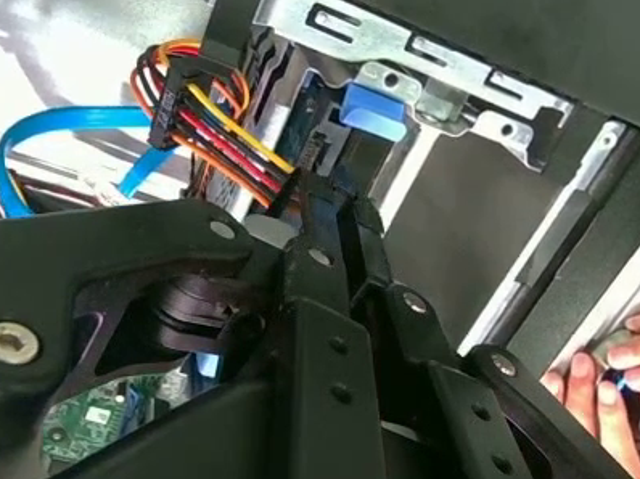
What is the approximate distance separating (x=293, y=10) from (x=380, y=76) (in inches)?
1.20

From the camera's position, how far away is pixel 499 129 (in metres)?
0.17

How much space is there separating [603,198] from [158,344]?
125mm

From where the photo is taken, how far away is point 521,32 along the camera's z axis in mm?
147

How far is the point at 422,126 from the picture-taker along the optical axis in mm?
174

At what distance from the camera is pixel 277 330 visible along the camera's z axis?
9.6 centimetres

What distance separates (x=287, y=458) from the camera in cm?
6.9

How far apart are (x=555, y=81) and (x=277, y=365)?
0.10 m

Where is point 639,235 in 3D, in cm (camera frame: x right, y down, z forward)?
(8.7, -0.1, 17.8)

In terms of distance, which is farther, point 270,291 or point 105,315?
point 270,291

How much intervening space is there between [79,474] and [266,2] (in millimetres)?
109

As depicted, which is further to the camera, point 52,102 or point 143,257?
point 52,102

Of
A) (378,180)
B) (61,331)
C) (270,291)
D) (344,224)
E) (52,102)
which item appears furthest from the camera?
(52,102)

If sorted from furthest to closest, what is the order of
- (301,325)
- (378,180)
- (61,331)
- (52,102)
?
(52,102) > (378,180) > (301,325) > (61,331)

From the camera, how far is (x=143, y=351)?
0.11 meters

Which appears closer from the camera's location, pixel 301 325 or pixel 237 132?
pixel 301 325

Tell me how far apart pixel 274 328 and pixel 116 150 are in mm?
251

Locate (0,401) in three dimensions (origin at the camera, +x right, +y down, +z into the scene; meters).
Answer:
(-0.032, 0.016, 0.062)

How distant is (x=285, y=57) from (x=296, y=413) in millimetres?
127

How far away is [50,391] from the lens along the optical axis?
66 millimetres

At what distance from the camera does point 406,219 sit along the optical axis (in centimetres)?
31.1

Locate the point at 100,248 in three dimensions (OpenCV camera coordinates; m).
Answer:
(-0.031, 0.001, 0.089)

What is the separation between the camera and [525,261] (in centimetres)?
18.6
